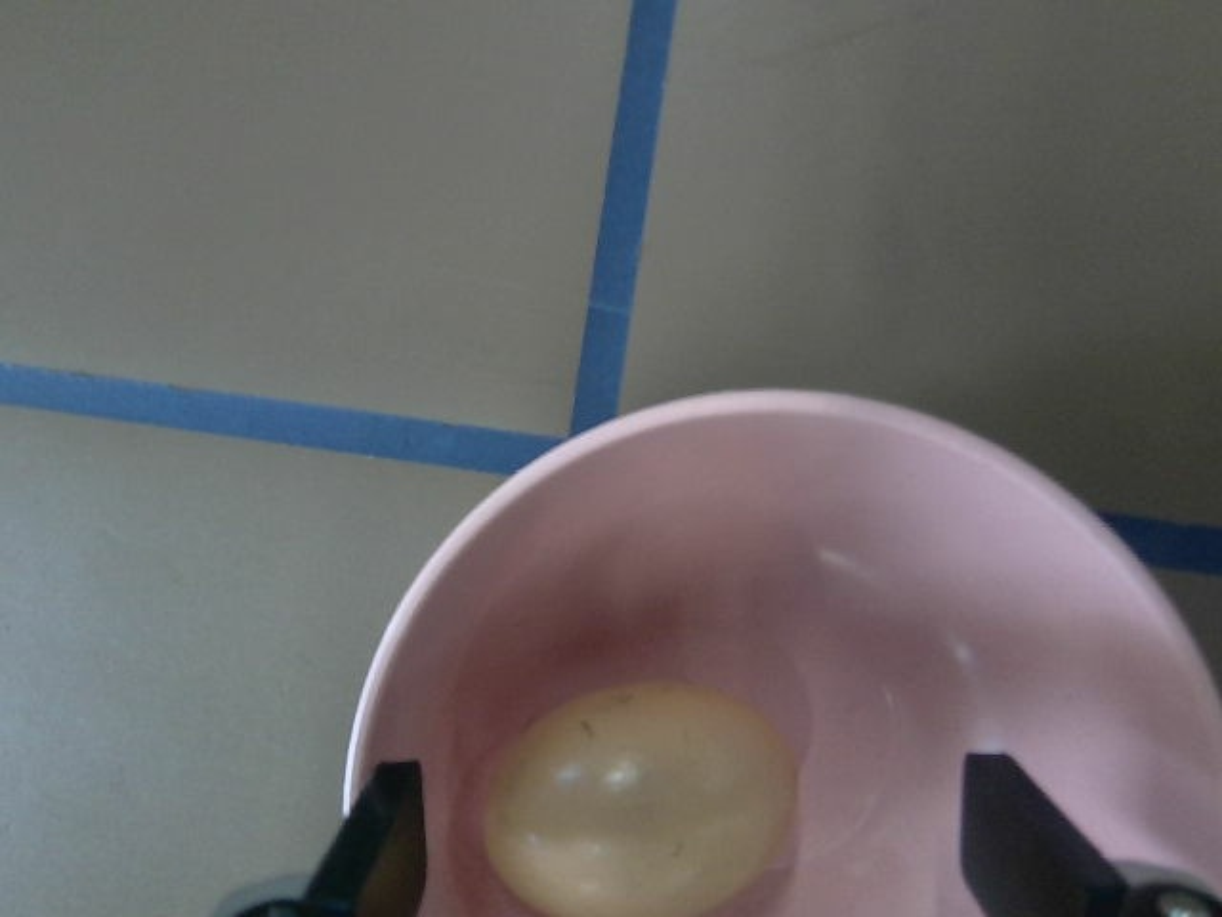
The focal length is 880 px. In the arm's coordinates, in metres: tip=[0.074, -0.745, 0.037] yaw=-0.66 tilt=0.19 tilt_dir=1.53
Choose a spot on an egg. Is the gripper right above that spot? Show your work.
Egg: pixel (642, 801)
Spot straight below the gripper: (684, 777)
Offset right in the picture ≈ -0.008 m
Offset up in the picture ≈ -0.004 m
Picture right, in the arm's axes = (cos(yaw), sin(yaw)) = (cos(-0.66), sin(-0.66)) = (0.790, -0.613)
Picture up, in the arm's axes = (-sin(yaw), cos(yaw)) = (0.613, 0.790)
Move = offset right · picture right + offset up · picture up = -0.008 · (0.790, -0.613) + (-0.004) · (0.613, 0.790) = (-0.009, 0.002) m
Target = tip + move = (0.074, -0.745) + (-0.009, 0.002) = (0.065, -0.743) m
Distance to move = √((-0.009)² + 0.002²) = 0.009 m
Lined up (within 0.02 m)? 0.009 < 0.02, so yes
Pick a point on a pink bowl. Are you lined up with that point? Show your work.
Pink bowl: pixel (842, 562)
Spot straight below the gripper: (684, 777)
Offset right in the picture ≈ 0.031 m
Offset up in the picture ≈ 0.038 m
Picture right, in the arm's axes = (cos(yaw), sin(yaw)) = (cos(-0.66), sin(-0.66)) = (0.790, -0.613)
Picture up, in the arm's axes = (-sin(yaw), cos(yaw)) = (0.613, 0.790)
Move = offset right · picture right + offset up · picture up = 0.031 · (0.790, -0.613) + 0.038 · (0.613, 0.790) = (0.048, 0.011) m
Target = tip + move = (0.074, -0.745) + (0.048, 0.011) = (0.122, -0.734) m
Distance to move = √(0.048² + 0.011²) = 0.049 m
Lined up (within 0.02 m)? 0.049 ≥ 0.02, so no
